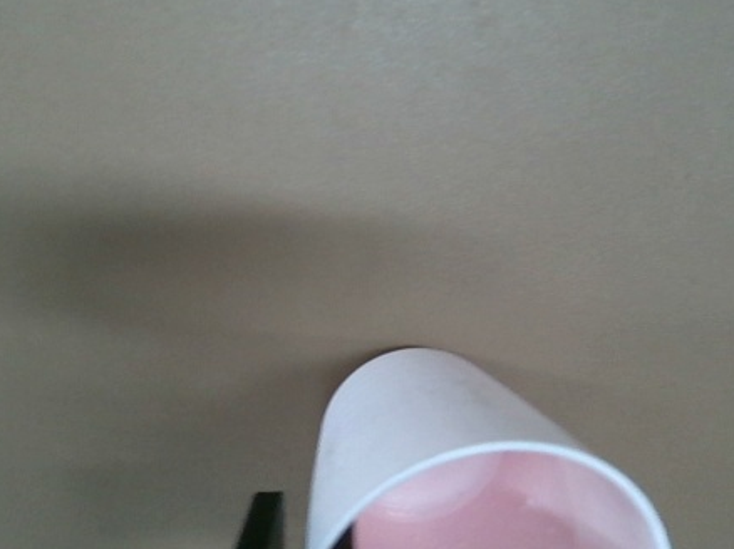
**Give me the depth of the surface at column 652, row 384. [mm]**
213 mm

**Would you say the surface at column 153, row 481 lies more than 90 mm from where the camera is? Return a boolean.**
true

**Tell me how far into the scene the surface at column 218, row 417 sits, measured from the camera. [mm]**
195 mm

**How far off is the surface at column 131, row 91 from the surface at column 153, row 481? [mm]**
116 mm

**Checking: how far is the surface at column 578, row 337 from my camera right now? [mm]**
206 mm

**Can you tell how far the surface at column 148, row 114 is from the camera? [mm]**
173 mm

